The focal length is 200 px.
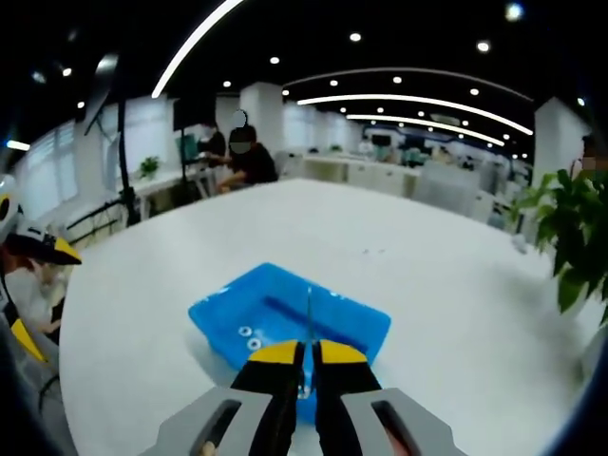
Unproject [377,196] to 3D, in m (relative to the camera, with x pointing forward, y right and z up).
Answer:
(0.792, 0.296, 0.192)

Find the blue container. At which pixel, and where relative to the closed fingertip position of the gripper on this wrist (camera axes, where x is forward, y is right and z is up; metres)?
(356,324), offset (0.065, 0.047, -0.023)

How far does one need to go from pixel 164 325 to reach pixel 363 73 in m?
4.114

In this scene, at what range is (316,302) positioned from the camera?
218 millimetres

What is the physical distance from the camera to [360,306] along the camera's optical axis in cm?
18.6

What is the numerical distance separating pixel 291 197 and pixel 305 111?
4.581 m

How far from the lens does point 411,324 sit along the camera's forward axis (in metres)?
0.223

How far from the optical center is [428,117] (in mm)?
3219

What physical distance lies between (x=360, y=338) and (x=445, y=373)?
116mm

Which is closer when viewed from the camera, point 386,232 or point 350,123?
point 386,232

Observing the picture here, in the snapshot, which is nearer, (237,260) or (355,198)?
(237,260)

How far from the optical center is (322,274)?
32.5 cm

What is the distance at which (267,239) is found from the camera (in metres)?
0.431

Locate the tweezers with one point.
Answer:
(309, 318)

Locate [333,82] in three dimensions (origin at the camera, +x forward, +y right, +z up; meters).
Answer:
(3.105, 0.547, 3.244)

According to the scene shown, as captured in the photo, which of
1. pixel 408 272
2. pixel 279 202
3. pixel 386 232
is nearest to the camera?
pixel 408 272

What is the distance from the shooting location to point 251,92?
2900 mm

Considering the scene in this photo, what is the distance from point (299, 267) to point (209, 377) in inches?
8.95

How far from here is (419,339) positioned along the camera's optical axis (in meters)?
0.199
